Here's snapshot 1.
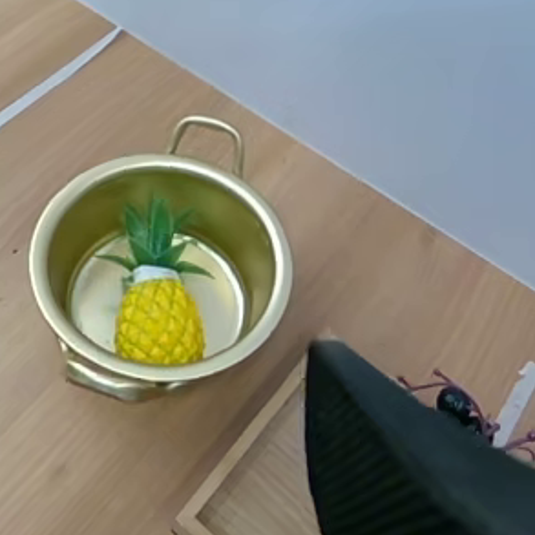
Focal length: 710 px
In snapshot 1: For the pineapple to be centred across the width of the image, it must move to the right.
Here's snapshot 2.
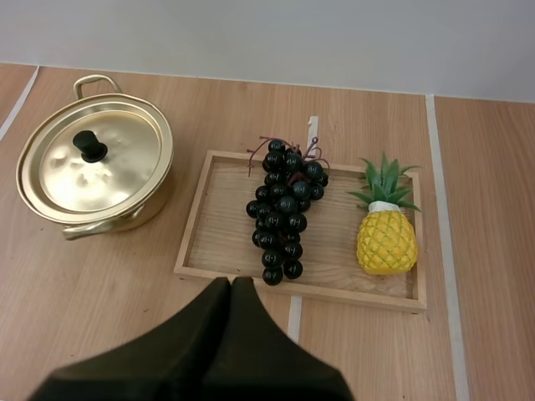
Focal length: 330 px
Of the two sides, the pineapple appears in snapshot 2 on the right.
